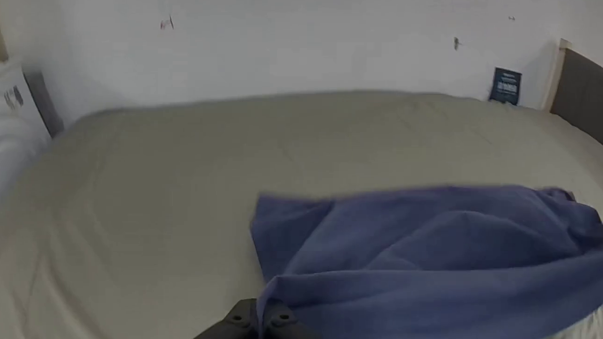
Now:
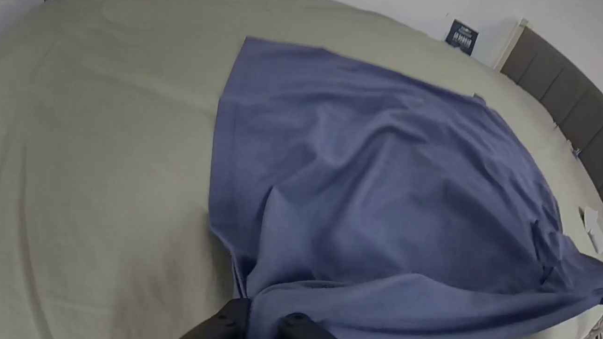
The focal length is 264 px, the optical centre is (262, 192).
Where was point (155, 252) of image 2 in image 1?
out of view
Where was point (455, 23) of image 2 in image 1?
[497, 71]
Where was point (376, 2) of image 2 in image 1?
[409, 74]
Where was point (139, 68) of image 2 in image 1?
out of view
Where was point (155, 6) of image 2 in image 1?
[148, 171]
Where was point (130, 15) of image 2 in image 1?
[118, 196]
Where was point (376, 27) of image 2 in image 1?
[423, 128]
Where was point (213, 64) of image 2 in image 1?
out of view
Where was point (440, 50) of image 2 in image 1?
[497, 126]
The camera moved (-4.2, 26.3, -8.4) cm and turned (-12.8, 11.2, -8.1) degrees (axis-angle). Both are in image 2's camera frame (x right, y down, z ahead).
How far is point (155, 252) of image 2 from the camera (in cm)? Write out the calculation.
In image 1: out of view, so can't triangulate
Depth by eye ≈ 18.0 cm
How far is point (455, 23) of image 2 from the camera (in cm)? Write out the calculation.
In image 1: (497, 71)
Lens distortion: too large to triangulate
Depth by eye ≈ 82.4 cm
